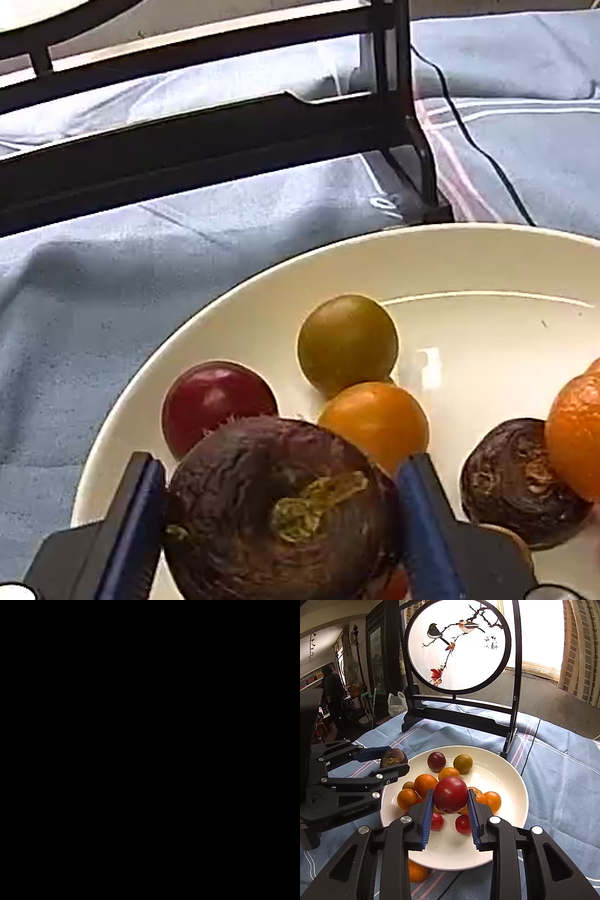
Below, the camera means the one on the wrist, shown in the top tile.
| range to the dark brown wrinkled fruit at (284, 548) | 10.4 centimeters |
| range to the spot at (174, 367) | 25.7 centimeters |
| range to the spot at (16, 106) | 30.7 centimeters |
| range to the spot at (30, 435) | 27.1 centimeters |
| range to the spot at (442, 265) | 29.0 centimeters |
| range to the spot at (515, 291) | 28.4 centimeters |
